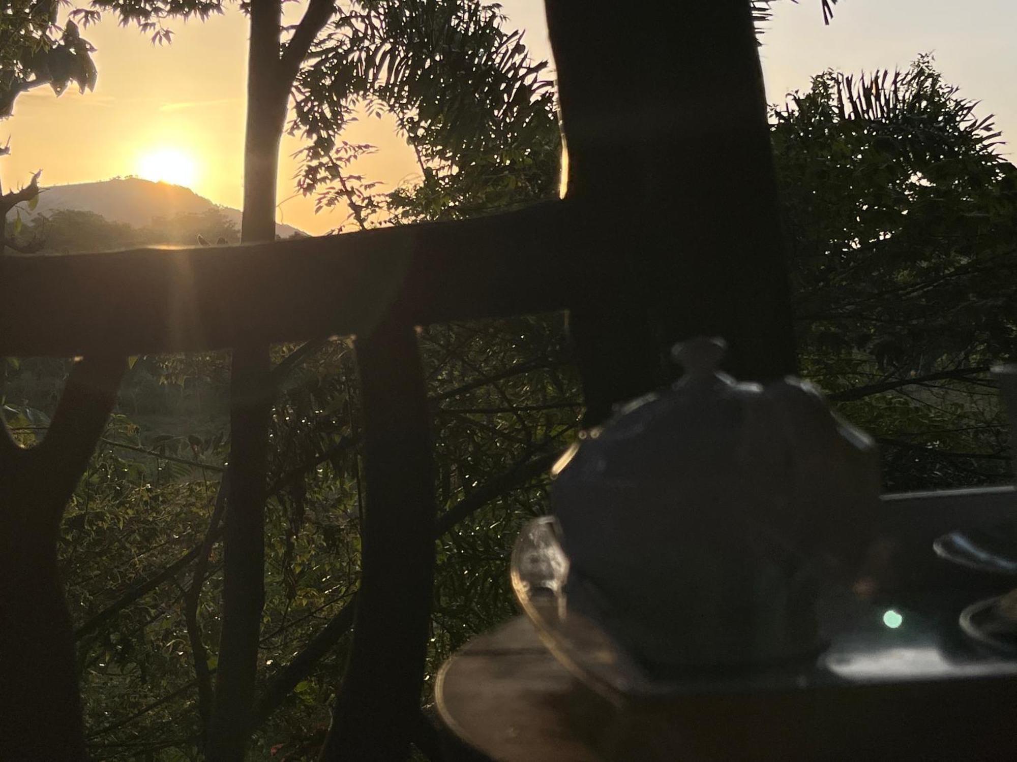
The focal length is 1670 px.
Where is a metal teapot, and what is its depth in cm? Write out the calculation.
Pixel: (713, 515)
Endpoints: (578, 609), (847, 423)
Size in the image = sqrt((847 - 578)^2 + (609 - 423)^2) = 327 px
Real size ≈ 14.0 cm
Distance from the camera = focal length * real size / size in the image = 1670 * 14.0 / 327 = 71.5 cm
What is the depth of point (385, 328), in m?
0.818
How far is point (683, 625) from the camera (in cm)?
71.6
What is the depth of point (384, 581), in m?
0.830
